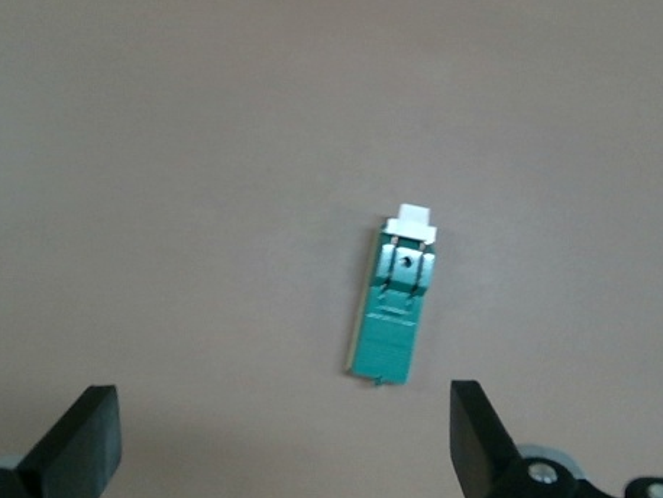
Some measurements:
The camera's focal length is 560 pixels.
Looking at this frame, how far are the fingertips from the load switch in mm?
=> 277 millimeters
